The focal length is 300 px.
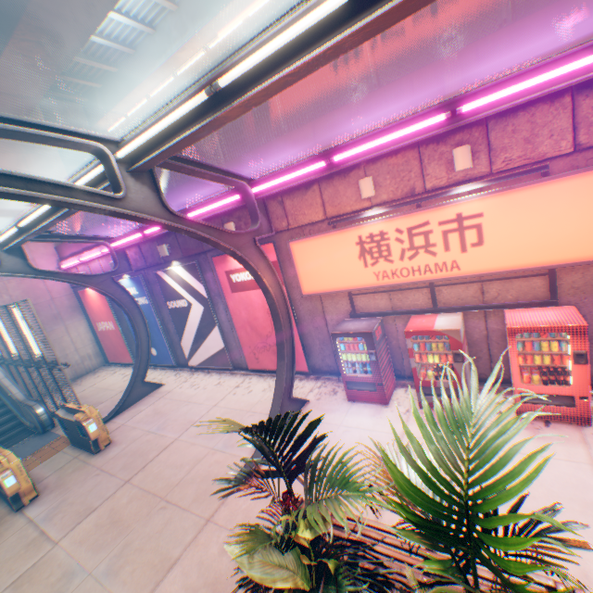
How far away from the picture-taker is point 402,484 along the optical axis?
89.4 inches

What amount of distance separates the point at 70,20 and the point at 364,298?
46.9ft

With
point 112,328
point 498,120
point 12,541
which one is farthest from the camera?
point 112,328

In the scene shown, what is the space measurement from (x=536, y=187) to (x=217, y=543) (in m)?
8.46

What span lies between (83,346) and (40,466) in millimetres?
9151

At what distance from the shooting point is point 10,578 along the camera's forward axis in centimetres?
558

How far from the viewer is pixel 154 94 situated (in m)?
16.5

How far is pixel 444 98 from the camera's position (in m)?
5.79

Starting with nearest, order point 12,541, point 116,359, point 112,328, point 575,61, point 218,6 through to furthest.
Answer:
point 575,61, point 12,541, point 218,6, point 112,328, point 116,359

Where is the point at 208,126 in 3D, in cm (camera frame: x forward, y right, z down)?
(388, -116, -222)

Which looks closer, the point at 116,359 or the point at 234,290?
the point at 234,290

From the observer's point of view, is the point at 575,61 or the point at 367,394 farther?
the point at 367,394

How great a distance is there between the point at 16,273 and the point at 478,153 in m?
12.6

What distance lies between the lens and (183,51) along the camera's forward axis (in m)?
13.8

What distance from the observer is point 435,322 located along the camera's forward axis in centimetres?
657

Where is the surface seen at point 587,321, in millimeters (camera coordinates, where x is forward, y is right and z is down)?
(5805, 5705, 481)

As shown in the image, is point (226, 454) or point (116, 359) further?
point (116, 359)

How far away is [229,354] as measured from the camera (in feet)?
37.8

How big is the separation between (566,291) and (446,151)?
3639mm

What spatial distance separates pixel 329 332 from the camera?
8.95 metres

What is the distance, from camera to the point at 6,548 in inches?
249

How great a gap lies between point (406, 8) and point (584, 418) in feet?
23.1

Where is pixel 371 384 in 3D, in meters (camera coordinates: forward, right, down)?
(7.61, 1.91, 2.27)
